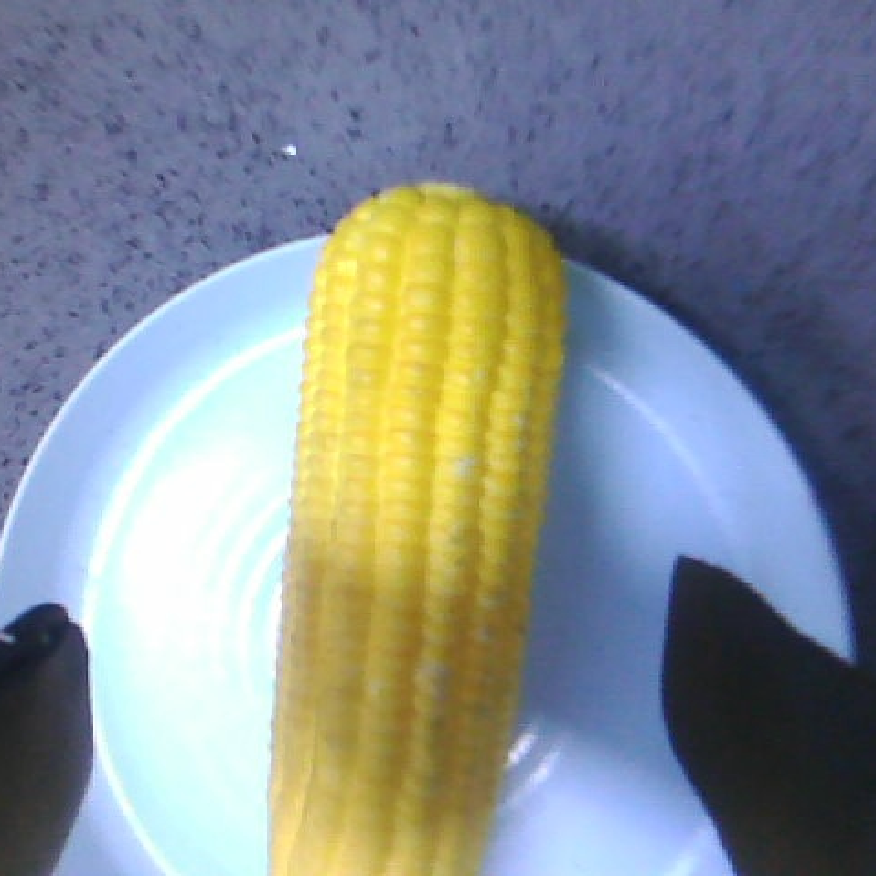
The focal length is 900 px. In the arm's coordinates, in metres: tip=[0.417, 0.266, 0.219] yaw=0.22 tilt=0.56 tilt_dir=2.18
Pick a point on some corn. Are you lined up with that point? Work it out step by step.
Corn: pixel (438, 300)
Where the gripper would land: (439, 637)
Gap right in the picture ~ 0.003 m
Gap up in the picture ~ 0.056 m
Picture right, in the arm's axes = (cos(yaw), sin(yaw)) = (cos(0.22), sin(0.22)) = (0.976, 0.218)
Picture up, in the arm's axes = (-sin(yaw), cos(yaw)) = (-0.218, 0.976)
Move = gap right * picture right + gap up * picture up = 0.003 * (0.976, 0.218) + 0.056 * (-0.218, 0.976) = (-0.009, 0.055) m
Target = tip + move = (0.417, 0.266) + (-0.009, 0.055) = (0.408, 0.321) m
Length of the move = sqrt((-0.009)**2 + 0.055**2) = 0.056 m
Lined up (within 0.02 m)? 0.056 >= 0.02, so no
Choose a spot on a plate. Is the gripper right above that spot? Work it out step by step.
Plate: pixel (145, 523)
Where the gripper would land: (439, 637)
Gap right in the picture ~ -0.079 m
Gap up in the picture ~ 0.023 m
Picture right, in the arm's axes = (cos(yaw), sin(yaw)) = (cos(0.22), sin(0.22)) = (0.976, 0.218)
Picture up, in the arm's axes = (-sin(yaw), cos(yaw)) = (-0.218, 0.976)
Move = gap right * picture right + gap up * picture up = -0.079 * (0.976, 0.218) + 0.023 * (-0.218, 0.976) = (-0.082, 0.005) m
Target = tip + move = (0.417, 0.266) + (-0.082, 0.005) = (0.335, 0.271) m
Length of the move = sqrt((-0.082)**2 + 0.005**2) = 0.082 m
Lined up (within 0.02 m)? 0.082 >= 0.02, so no
